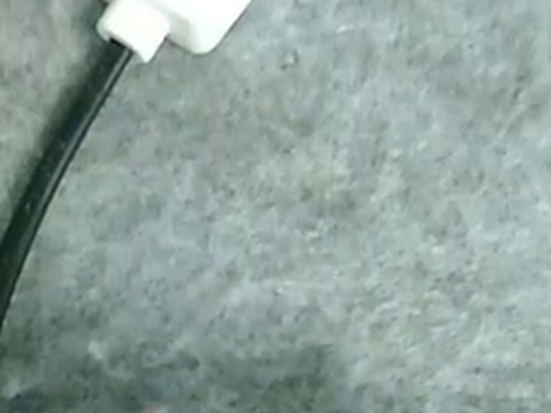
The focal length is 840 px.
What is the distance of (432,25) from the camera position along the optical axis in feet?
0.56

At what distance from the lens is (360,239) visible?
0.16m

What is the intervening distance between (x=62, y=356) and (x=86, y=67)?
2.18 inches

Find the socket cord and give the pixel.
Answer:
(6, 293)

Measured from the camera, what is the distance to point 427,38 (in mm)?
169

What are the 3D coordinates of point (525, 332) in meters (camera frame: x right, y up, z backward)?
(0.045, -0.023, -0.157)

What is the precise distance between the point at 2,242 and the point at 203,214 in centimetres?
3.7

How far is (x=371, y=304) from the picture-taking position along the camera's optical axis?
0.510ft

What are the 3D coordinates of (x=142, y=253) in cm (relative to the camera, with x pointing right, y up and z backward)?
(-2.5, -0.9, -15.4)

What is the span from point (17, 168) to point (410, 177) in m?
0.07

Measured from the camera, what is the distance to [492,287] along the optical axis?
15.8 cm

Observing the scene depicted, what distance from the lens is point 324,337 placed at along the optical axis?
0.15 meters

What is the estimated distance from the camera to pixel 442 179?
0.533 ft

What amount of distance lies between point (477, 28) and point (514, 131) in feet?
0.07

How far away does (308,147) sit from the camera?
0.16 metres
